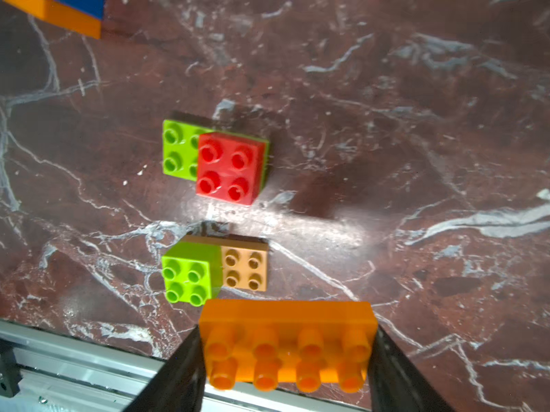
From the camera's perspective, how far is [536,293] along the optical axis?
0.144 metres

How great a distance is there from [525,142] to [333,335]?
0.141 m

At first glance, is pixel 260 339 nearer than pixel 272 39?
Yes

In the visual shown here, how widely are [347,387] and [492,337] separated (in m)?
0.151

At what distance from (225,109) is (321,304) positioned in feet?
0.377

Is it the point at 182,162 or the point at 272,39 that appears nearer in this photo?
the point at 272,39

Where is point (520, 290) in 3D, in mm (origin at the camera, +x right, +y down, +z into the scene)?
(161, 52, 145)

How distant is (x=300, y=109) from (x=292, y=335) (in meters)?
0.109

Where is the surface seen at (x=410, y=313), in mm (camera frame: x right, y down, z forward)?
(99, 73, 165)

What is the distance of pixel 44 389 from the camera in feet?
0.883

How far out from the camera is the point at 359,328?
0.271 feet

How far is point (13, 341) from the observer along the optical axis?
253mm

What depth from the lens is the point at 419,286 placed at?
0.514ft

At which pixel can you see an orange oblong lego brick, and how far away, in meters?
(287, 317), 0.084 meters

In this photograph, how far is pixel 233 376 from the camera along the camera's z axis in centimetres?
8.6

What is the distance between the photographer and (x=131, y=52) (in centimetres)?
14.1

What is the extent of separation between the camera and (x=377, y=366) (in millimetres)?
80

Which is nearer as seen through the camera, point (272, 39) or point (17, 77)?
point (272, 39)
